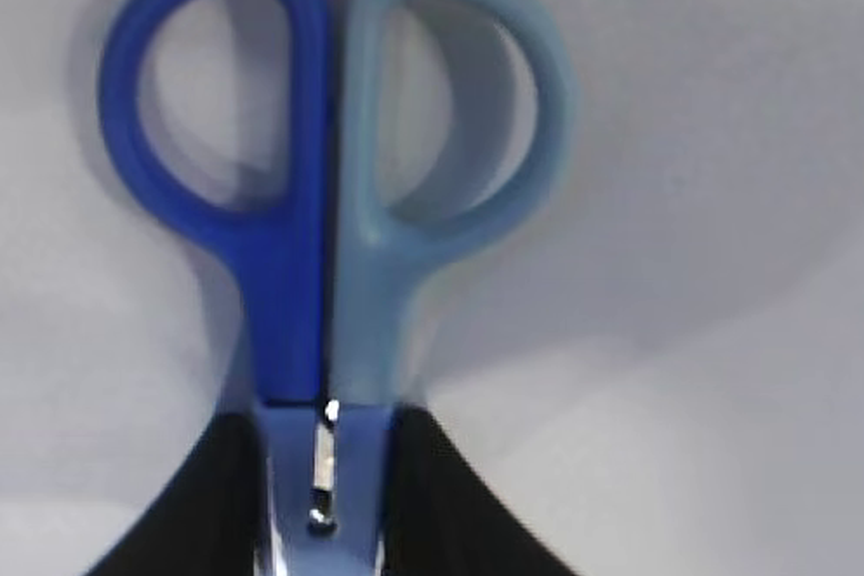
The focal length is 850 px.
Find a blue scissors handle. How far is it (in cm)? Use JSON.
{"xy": [272, 246], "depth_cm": 10.1}
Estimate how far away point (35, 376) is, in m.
0.114
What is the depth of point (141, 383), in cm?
11.4
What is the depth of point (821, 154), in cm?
10.4
